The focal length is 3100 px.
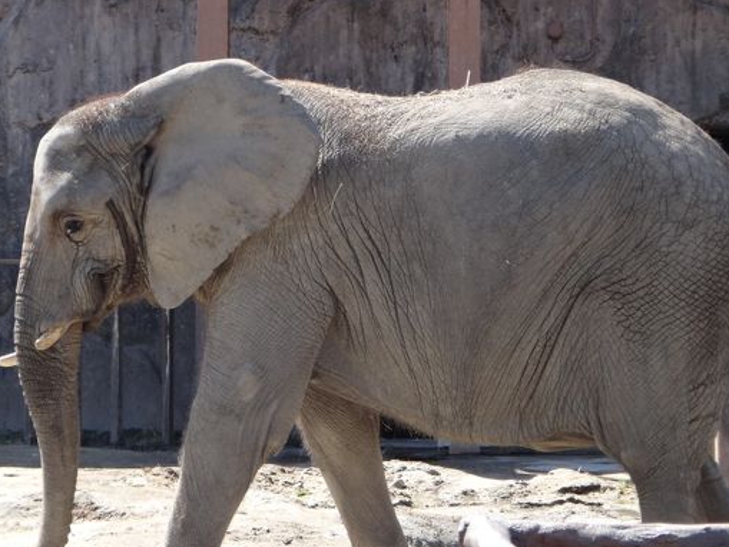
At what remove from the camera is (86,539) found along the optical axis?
13.0 metres

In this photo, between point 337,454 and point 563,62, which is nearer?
point 337,454

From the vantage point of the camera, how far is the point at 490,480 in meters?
17.3

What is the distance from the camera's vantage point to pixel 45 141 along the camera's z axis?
409 inches

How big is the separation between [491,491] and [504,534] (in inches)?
470

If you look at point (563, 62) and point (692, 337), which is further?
point (563, 62)

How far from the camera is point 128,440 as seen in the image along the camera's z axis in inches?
853

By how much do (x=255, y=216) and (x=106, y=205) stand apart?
54 centimetres

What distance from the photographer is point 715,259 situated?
9.27 meters

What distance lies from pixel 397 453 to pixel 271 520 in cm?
583

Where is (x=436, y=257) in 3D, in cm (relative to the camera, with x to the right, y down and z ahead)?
(23, -5, 986)

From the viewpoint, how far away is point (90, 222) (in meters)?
10.2

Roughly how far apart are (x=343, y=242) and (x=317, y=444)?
102 centimetres

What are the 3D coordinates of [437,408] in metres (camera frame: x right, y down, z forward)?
(0.24, 0.44, 10.02)

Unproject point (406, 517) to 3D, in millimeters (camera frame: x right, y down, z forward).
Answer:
(190, 1120, 14211)

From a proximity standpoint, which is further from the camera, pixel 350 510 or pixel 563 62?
pixel 563 62

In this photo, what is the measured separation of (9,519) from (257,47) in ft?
30.9

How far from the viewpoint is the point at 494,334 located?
9.74 meters

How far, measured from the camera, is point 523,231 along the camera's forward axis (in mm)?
9551

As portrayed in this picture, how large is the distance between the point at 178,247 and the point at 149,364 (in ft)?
41.1

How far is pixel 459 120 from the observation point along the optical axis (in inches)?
390
